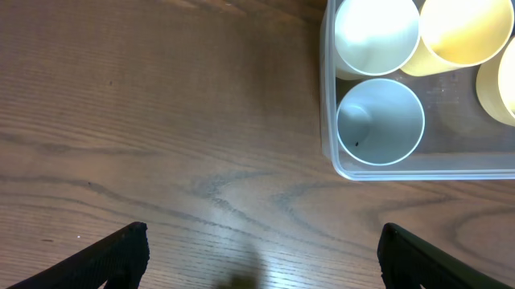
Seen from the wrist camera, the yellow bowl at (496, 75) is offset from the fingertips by 24.4 centimeters right.
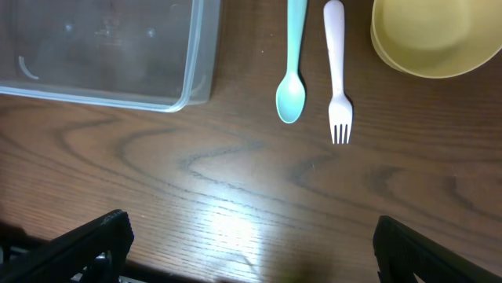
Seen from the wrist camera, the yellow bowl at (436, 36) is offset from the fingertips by 19.8 centimeters right.
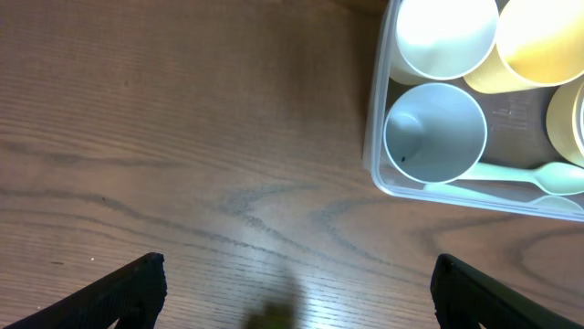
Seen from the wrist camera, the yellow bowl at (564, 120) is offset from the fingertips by 24.8 centimeters right.
